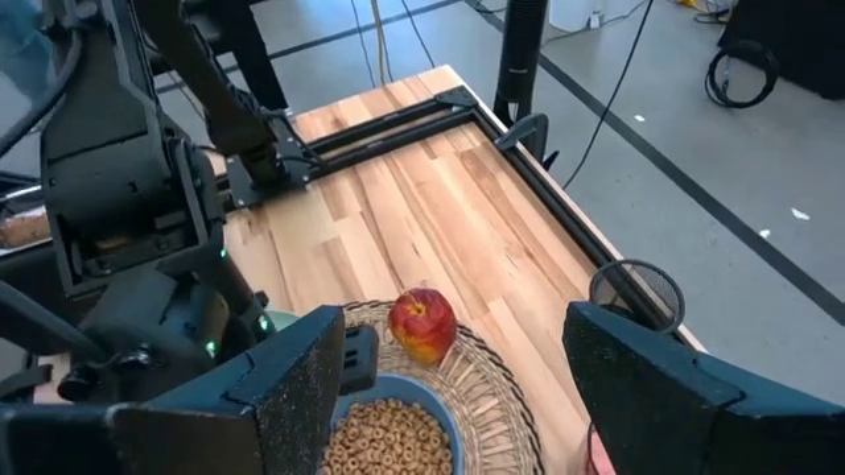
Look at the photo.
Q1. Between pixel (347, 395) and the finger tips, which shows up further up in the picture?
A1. The finger tips.

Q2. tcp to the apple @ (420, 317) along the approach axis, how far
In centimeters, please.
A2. ~30.1 centimeters.

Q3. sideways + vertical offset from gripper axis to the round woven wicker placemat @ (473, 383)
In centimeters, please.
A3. 5.1 centimeters to the right, 27.1 centimeters down.

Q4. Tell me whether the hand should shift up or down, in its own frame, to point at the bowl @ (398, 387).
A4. Down.

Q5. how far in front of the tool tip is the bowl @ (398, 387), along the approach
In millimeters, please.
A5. ~258 millimeters.

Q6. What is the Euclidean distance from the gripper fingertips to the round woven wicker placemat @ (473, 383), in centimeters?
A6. ~41.0 centimeters.

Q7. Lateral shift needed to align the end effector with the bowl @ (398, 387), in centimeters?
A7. 3.3 centimeters to the left.

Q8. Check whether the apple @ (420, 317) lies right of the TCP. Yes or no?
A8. No.

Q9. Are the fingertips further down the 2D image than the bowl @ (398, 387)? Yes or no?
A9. No.

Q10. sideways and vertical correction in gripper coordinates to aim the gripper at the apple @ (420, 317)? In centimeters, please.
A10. 1.0 centimeters to the left, 18.1 centimeters down.

